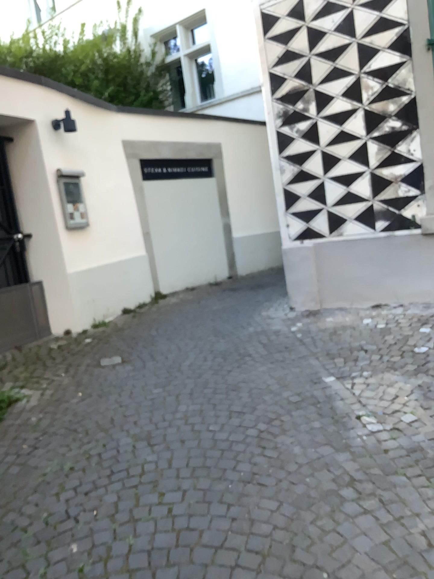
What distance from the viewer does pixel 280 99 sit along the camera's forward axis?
15.0ft

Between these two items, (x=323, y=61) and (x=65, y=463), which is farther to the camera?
(x=323, y=61)

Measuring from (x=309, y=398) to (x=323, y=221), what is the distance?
6.97 ft

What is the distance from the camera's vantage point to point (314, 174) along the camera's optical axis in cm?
452

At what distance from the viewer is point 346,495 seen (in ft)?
6.58

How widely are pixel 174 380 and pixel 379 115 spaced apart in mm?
2737

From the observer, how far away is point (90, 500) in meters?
2.13

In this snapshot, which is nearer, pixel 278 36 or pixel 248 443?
pixel 248 443

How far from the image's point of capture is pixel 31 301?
15.6 feet

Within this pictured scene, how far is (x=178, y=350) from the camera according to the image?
411 centimetres

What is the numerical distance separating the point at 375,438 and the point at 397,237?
7.48 feet

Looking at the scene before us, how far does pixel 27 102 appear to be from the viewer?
472 cm

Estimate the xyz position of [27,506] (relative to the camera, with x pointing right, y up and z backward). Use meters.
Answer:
(-0.82, -0.97, -2.12)

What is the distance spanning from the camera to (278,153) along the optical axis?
4.72 metres

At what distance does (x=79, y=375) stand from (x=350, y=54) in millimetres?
3426

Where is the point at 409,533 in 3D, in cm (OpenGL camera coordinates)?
(70, -91, -177)

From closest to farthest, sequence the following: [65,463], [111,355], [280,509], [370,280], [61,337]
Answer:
[280,509], [65,463], [111,355], [370,280], [61,337]

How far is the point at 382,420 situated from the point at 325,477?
584 millimetres

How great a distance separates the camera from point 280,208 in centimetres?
484

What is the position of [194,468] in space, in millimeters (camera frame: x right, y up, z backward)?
(-101, -867, -2291)

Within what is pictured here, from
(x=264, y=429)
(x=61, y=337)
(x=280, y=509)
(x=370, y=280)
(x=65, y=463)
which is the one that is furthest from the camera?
(x=61, y=337)

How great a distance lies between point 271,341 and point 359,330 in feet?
2.36
